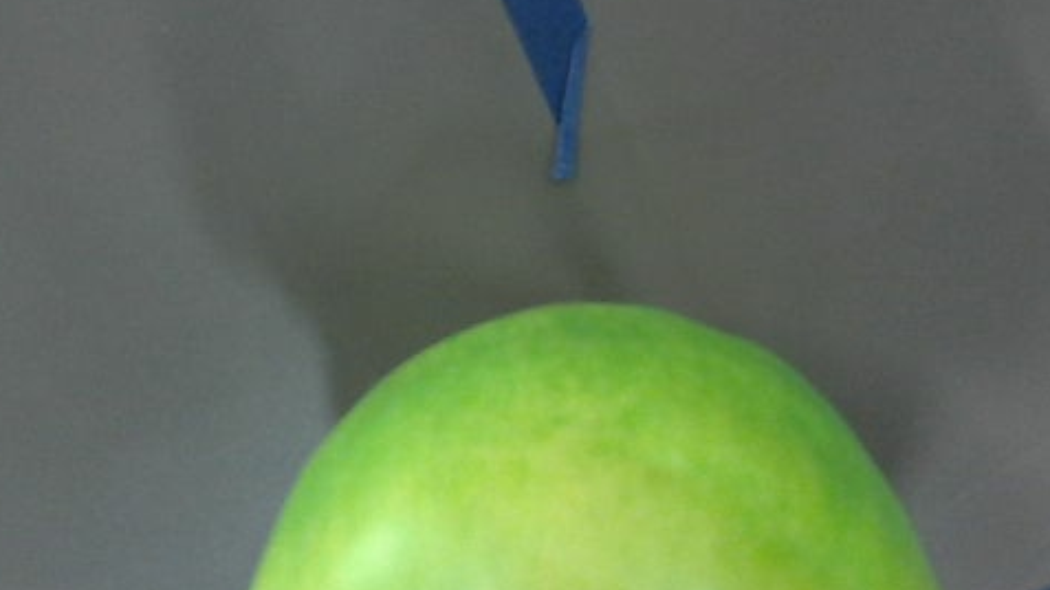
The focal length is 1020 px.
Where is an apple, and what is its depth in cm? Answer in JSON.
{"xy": [591, 547], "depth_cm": 10.1}
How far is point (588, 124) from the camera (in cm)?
14.6
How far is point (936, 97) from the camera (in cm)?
14.1
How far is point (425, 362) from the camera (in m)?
0.135
